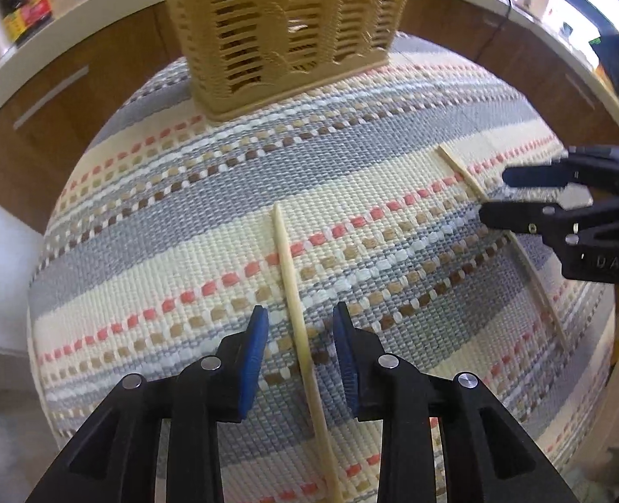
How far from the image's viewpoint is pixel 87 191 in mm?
146

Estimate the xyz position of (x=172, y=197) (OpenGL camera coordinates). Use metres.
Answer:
(-0.085, 0.033, -0.148)

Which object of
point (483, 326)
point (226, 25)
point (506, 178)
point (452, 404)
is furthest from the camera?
point (506, 178)

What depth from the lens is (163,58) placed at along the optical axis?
0.810 ft

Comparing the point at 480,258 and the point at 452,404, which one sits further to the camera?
the point at 480,258

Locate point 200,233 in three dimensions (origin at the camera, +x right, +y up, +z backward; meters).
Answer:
(-0.062, 0.010, -0.142)

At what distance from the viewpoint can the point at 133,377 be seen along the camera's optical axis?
66mm

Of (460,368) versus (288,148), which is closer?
(460,368)

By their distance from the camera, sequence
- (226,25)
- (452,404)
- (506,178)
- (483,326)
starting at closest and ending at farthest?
(452,404) < (226,25) < (483,326) < (506,178)

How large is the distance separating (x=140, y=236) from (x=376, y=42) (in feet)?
0.783

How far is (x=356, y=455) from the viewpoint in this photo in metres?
0.109

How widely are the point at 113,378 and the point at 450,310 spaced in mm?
202

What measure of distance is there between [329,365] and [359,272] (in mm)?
51

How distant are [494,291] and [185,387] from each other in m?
0.176

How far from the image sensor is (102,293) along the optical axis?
0.126 m

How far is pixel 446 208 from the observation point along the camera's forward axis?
6.18 inches

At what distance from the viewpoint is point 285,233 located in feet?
0.473

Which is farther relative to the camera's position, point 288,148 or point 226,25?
point 288,148

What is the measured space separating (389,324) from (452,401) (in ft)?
0.226

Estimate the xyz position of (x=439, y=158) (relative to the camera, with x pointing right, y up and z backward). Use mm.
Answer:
(96, 68, -171)

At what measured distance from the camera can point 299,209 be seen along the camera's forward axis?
0.150 m

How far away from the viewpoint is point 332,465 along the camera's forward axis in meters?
0.106

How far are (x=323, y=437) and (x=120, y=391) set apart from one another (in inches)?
3.89
